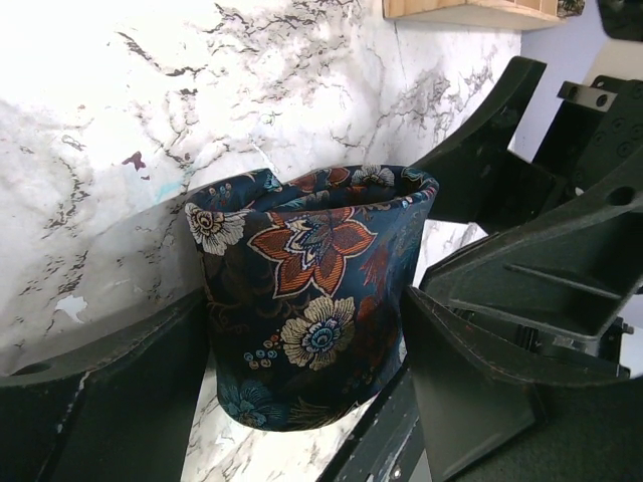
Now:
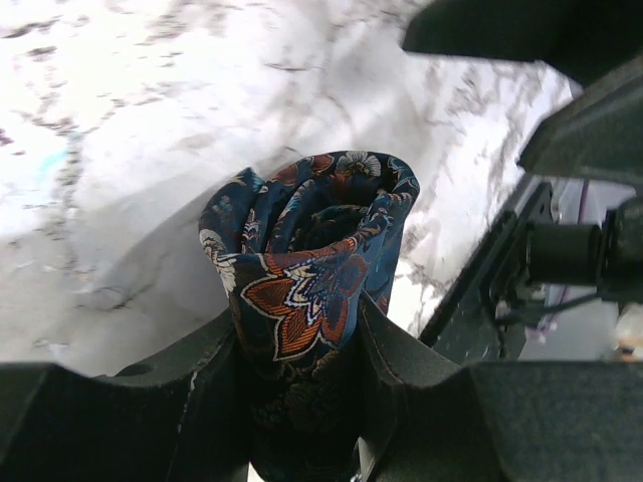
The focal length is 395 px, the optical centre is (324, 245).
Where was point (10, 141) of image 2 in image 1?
[143, 165]
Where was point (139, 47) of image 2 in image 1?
[253, 103]
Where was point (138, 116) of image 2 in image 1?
[237, 162]
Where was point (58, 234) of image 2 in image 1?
[153, 258]
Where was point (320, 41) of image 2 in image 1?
[372, 126]
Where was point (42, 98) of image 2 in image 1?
[177, 132]
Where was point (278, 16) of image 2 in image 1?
[349, 99]
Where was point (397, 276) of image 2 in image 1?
hidden
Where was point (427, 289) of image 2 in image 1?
hidden
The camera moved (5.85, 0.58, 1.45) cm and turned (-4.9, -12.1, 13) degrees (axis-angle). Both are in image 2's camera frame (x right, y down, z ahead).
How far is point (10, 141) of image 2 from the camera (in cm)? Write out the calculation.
Match in image 1: (143, 165)
Lens distortion: small
Without the rotation = (143, 165) rotated by (4.9, 12.1, -13) degrees = (218, 168)
Parallax in x = 218 - 10 = 208 px
Pixels from centre = 218 - 324 = -106 px
Depth = (focal length * move right - pixels from centre * move ahead) / parallax = (395 * 5.85 - (-106) * 1.45) / 208 = (2310.75 - (-153.7)) / 208 = 2464.45 / 208 = 11.8 cm
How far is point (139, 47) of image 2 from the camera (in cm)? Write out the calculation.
Match in image 1: (253, 103)
Lens distortion: small
Without the rotation = (253, 103) rotated by (4.9, 12.1, -13) degrees = (301, 78)
Parallax in x = 301 - 139 = 162 px
Pixels from centre = 301 - 324 = -23 px
Depth = (focal length * move right - pixels from centre * move ahead) / parallax = (395 * 5.85 - (-23) * 1.45) / 162 = (2310.75 - (-33.35)) / 162 = 2344.1 / 162 = 14.5 cm
